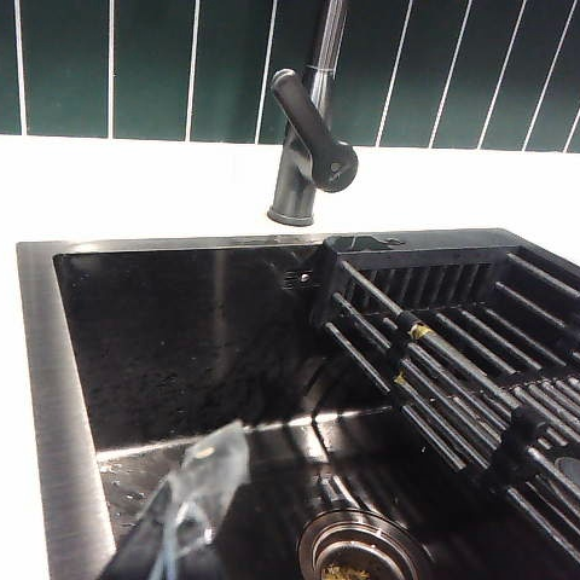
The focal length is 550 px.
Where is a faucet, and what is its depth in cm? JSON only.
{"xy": [317, 162], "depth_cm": 45.3}
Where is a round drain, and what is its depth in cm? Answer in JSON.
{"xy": [349, 544], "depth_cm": 46.3}
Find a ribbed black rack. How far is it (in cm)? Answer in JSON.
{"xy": [480, 343], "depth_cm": 53.0}
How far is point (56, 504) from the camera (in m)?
0.214
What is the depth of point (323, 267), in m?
0.494
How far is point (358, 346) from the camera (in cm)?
49.4
